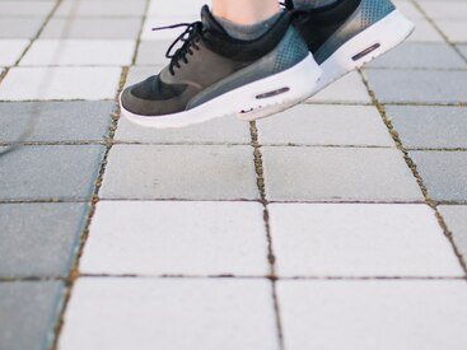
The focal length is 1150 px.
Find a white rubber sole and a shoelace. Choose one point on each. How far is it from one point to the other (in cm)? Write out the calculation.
White rubber sole: at (243, 98), depth ≈ 140.8 cm
Shoelace: at (186, 43), depth ≈ 146.2 cm
Difference in the image plane ≈ 9.7 cm
Depth difference = 146.2 - 140.8 = 5.4 cm
Total distance = sqrt(difference in the image plane^2 + depth difference^2) = sqrt(9.7^2 + 5.4^2) = 11.1 cm
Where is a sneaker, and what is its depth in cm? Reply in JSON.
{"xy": [223, 74], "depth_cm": 142.2}
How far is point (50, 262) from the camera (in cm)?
126.9
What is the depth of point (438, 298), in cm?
121.5
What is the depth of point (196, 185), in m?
1.431
